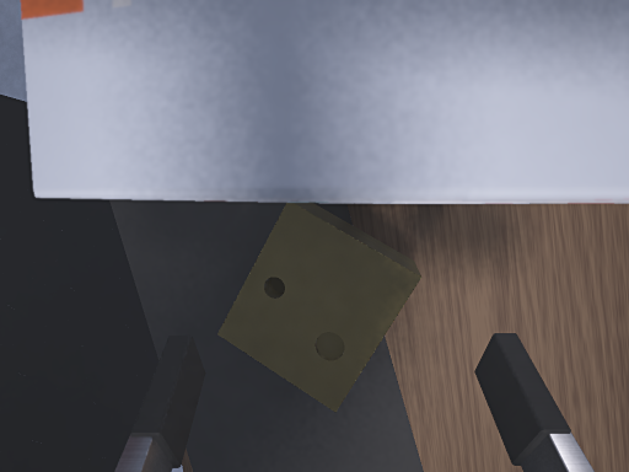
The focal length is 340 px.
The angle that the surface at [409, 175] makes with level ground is 0°.
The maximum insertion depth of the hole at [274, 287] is 15 mm.
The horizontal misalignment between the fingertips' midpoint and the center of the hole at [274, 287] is 56 mm.
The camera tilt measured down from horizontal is 77°.
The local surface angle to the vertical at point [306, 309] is 90°.
